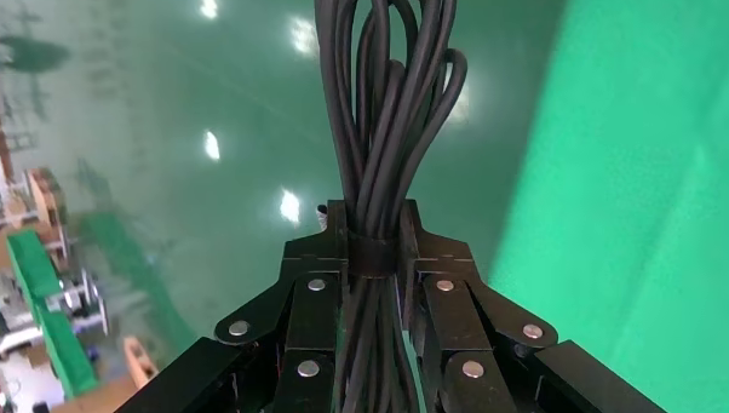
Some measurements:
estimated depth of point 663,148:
361 millimetres.
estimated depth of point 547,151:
424 millimetres.
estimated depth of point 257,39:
692 millimetres.
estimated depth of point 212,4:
751 millimetres.
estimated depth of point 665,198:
369 millimetres.
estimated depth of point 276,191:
766 millimetres.
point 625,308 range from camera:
413 millimetres.
